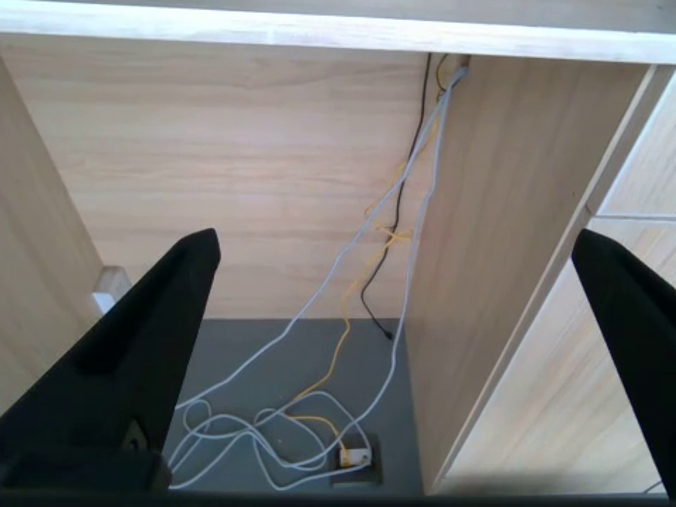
camera range to the spot at (573, 73) (cm): 40.9
nearer the camera, the spot at (413, 203) or the spot at (261, 33): spot at (261, 33)
point-to-point distance the spot at (413, 203)–the spot at (265, 485) (cm): 68.4
depth offset the spot at (141, 152) relative to the spot at (449, 80) (cm): 14.2
camera range to the spot at (265, 485) (cm): 103.1
depth to the spot at (37, 344) (cm): 88.2
